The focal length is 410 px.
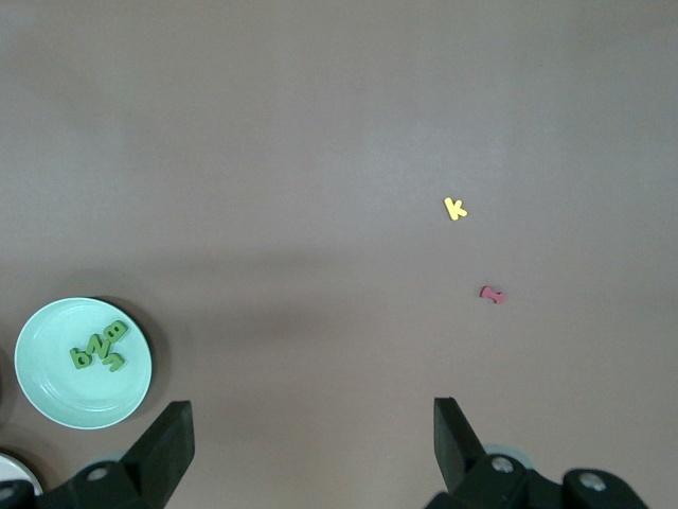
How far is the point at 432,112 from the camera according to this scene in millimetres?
570

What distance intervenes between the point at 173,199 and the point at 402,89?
35.9cm

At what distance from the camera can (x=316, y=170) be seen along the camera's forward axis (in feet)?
1.90

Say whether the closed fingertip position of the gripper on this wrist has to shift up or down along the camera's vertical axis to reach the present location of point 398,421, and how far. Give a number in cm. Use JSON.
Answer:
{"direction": "down", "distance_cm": 19.1}

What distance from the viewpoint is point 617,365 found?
0.61 m

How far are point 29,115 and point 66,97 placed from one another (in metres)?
0.06

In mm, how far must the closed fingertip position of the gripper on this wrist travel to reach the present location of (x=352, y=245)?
435

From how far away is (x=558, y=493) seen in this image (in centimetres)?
9.9

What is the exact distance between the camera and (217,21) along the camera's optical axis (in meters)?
0.56

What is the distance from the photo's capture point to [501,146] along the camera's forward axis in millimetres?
574

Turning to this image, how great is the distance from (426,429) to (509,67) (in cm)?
53.9

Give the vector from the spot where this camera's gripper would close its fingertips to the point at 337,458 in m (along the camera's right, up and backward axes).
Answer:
(0.005, -0.253, -0.466)

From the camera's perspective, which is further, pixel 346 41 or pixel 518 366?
pixel 518 366

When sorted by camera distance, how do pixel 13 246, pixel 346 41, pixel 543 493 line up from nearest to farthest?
pixel 543 493, pixel 346 41, pixel 13 246

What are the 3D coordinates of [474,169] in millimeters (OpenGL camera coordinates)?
(188, 123, -578)

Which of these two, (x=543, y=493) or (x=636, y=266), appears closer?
(x=543, y=493)

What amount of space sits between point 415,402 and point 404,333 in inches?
4.30

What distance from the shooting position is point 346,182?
58.2 cm

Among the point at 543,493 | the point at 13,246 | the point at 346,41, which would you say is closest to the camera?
the point at 543,493

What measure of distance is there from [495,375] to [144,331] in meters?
0.53

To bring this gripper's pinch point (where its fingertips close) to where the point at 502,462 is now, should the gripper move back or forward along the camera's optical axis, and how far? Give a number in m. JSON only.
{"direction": "back", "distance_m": 0.060}

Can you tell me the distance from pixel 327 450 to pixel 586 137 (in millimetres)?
594

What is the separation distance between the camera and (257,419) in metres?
0.62

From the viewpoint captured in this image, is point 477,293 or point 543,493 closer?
point 543,493

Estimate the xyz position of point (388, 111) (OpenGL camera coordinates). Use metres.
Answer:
(0.066, 0.201, -0.570)

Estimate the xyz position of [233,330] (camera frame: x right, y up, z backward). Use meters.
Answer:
(-0.159, -0.110, -0.608)

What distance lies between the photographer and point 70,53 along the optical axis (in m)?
0.56
